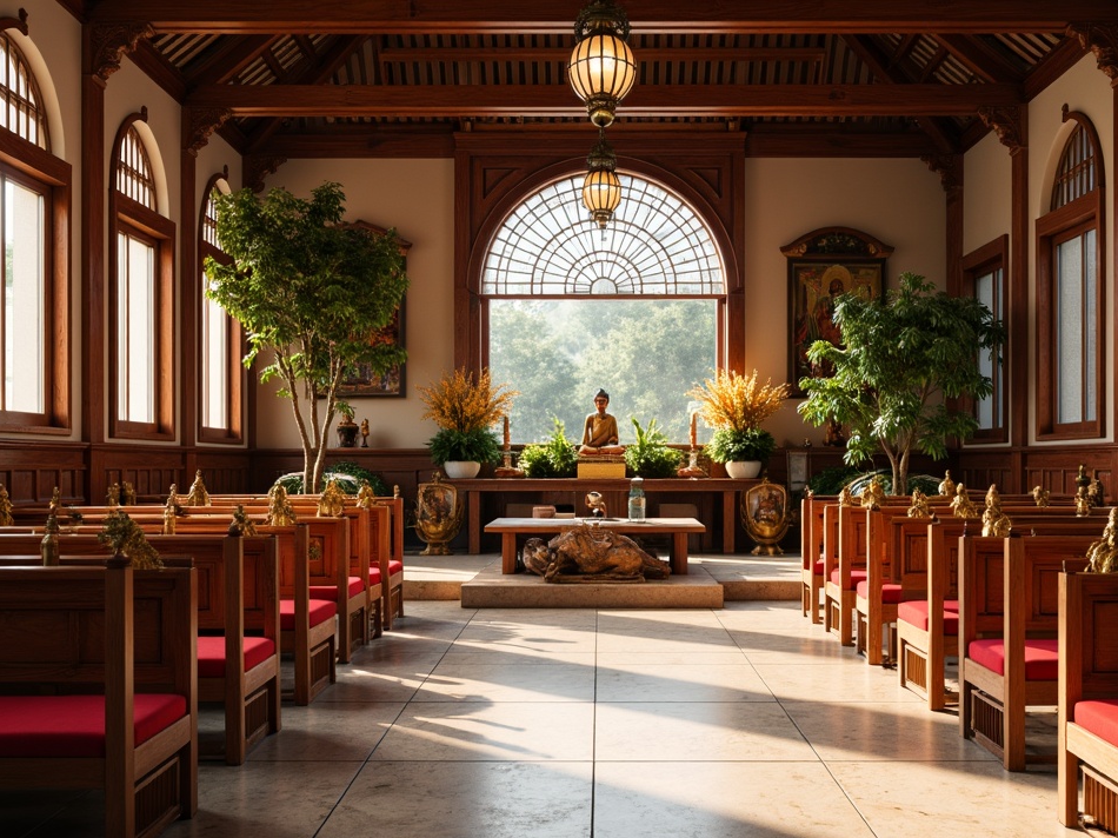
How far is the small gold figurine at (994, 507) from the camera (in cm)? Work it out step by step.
Opposite edges: (996, 485), (994, 537)
Actual span: about 21.5 cm
Span in the image = sqrt((996 - 994)^2 + (537 - 485)^2) = 52 px
Focal length: about 1120 px
Depth = focal length * actual span / span in the image = 1120 * 21.5 / 52 = 463.1 cm
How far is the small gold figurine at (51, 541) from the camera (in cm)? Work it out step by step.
Opposite edges: (51, 511), (52, 566)
Actual span: about 17.2 cm
Span in the image = sqrt((52 - 51)^2 + (566 - 511)^2) = 55 px
Depth = focal length * actual span / span in the image = 1120 * 17.2 / 55 = 350.3 cm
